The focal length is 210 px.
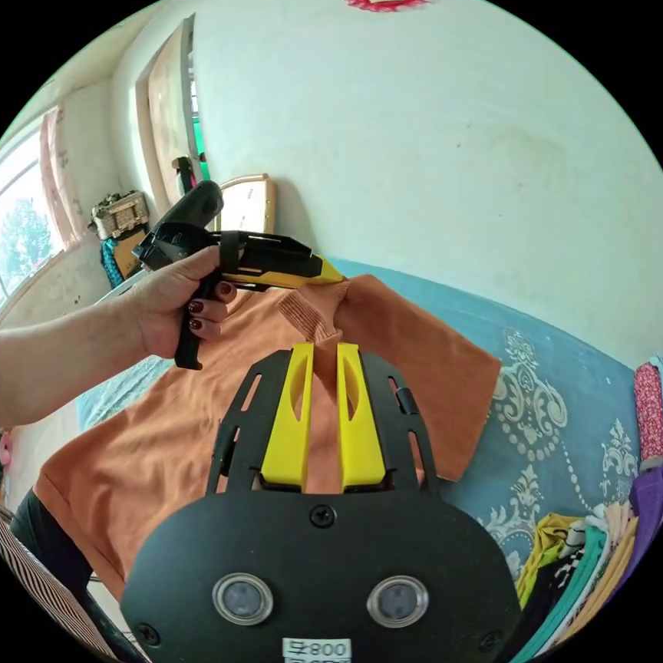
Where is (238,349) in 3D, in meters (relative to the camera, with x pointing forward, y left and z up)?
(0.435, 0.202, -0.037)

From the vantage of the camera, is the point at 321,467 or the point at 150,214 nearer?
the point at 321,467

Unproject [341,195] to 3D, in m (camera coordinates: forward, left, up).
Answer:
(0.629, -0.035, 0.447)

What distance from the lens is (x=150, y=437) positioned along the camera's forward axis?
262 millimetres

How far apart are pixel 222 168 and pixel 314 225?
60.1 centimetres

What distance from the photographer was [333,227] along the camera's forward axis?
2.338 ft

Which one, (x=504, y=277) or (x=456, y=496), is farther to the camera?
(x=504, y=277)

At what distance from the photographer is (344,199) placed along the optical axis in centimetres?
63.3

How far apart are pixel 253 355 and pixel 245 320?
0.118 m

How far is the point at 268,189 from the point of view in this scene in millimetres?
680

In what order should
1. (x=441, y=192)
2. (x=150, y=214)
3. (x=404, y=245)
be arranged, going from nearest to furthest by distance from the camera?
(x=441, y=192) < (x=404, y=245) < (x=150, y=214)

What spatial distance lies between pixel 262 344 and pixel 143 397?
0.288 metres

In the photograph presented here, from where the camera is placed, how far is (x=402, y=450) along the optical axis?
63mm

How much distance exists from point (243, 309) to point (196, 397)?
25.9 cm

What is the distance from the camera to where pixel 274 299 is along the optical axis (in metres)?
0.536

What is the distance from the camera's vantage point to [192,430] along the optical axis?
285 mm

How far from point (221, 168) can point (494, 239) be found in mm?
1147

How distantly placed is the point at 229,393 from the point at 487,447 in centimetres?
44.1

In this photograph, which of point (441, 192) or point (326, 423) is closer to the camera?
point (326, 423)

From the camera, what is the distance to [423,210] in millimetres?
533

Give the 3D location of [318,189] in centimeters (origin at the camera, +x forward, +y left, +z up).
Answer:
(65.2, 3.9, 49.1)

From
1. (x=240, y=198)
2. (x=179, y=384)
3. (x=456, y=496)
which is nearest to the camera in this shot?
(x=456, y=496)

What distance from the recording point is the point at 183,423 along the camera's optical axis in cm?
29.3
